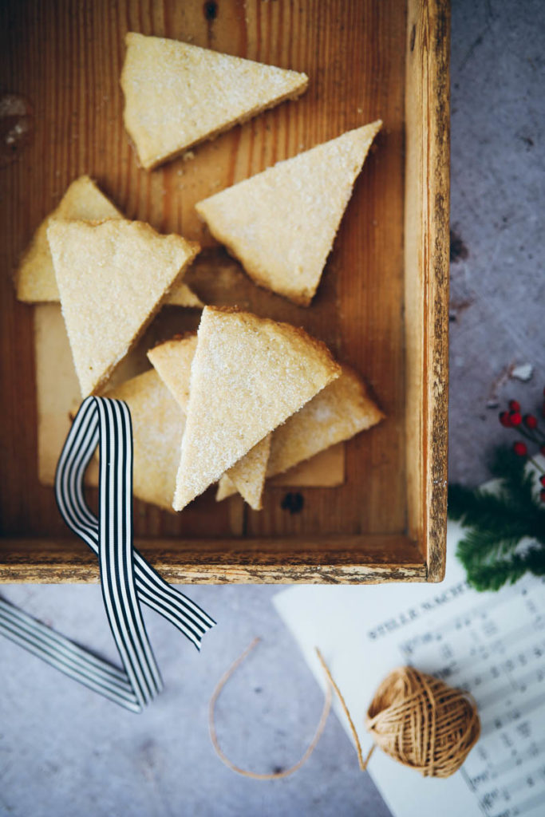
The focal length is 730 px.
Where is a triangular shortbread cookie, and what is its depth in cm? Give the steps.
Position in the image: (243, 392)
Opposite edges: (173, 504), (287, 325)
Size in the image = √((287 - 173)² + (504 - 325)²) = 212 px
Physical size ≈ 10.0 cm
Depth = focal length × physical size / size in the image = 730 × 10.0 / 212 = 34.4 cm
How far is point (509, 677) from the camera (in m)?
0.420
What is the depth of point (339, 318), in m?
0.382
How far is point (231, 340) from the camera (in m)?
0.340
